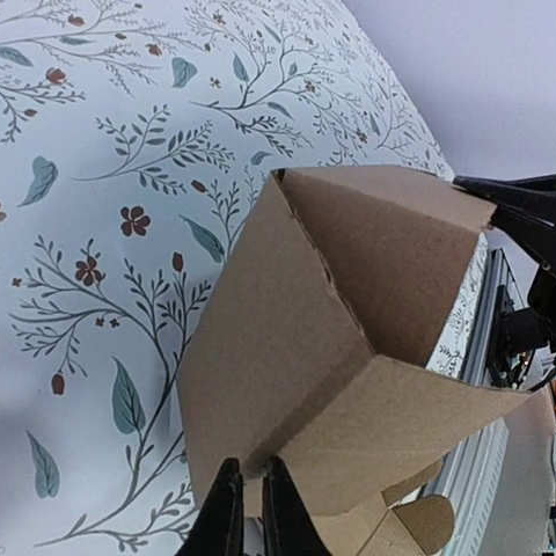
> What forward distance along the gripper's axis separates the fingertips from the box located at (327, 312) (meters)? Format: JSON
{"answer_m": 0.008}
